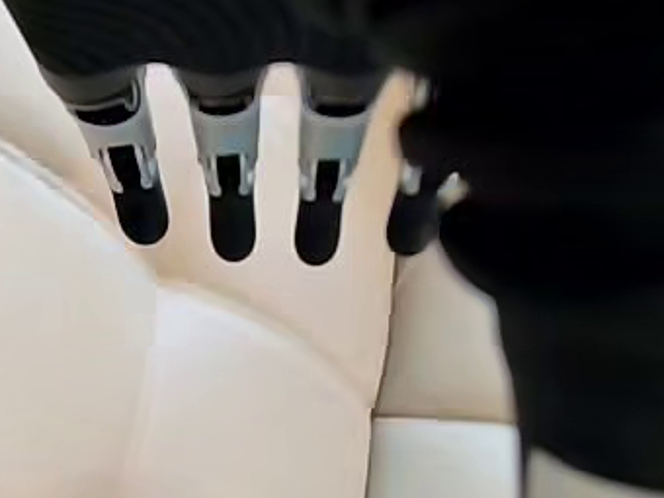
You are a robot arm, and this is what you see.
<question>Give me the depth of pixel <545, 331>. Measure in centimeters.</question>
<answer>6.0 centimeters.</answer>
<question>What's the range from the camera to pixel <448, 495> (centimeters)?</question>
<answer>48.4 centimeters.</answer>
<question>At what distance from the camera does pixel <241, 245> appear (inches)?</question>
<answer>8.4 inches.</answer>
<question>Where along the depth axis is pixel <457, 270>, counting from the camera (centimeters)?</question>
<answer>6.7 centimeters.</answer>
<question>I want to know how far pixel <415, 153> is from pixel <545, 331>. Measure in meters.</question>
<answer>0.024 meters.</answer>
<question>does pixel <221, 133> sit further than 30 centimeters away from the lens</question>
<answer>No.</answer>
